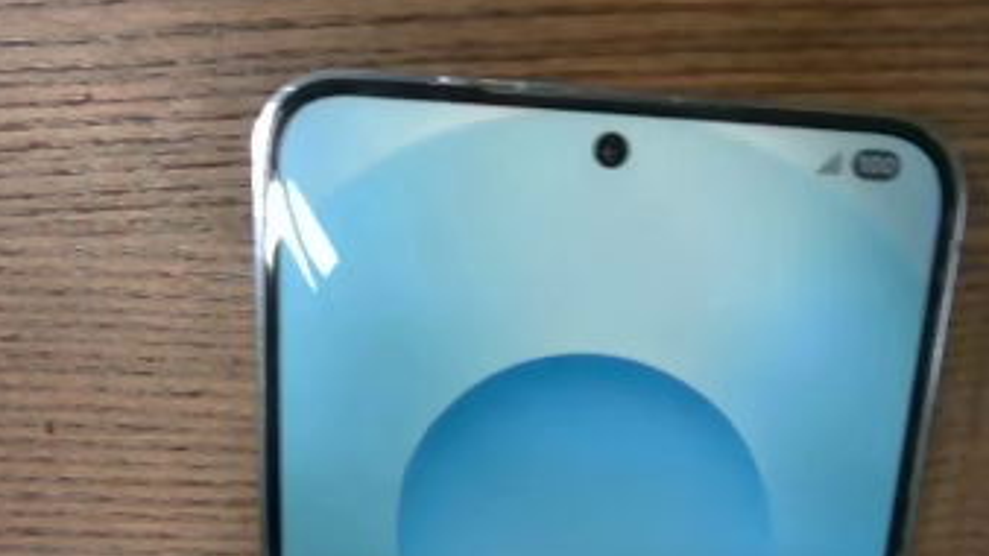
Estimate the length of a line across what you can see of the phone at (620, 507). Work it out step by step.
Real size ≈ 7.2 cm
Edges: (264, 507), (911, 507)
Size in the image = 911 − 264 = 647 px
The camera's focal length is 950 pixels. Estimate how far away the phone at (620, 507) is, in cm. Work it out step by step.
Depth = focal length × real size ÷ size in the image = 950 × 7.2 ÷ 647 = 10.6 cm
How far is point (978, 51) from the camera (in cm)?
9.9
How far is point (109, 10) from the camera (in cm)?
9.8
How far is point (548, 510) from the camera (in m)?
0.104
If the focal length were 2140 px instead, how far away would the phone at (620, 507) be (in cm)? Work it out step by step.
Depth = focal length × real size ÷ size in the image = 2140 × 7.2 ÷ 647 = 23.8 cm
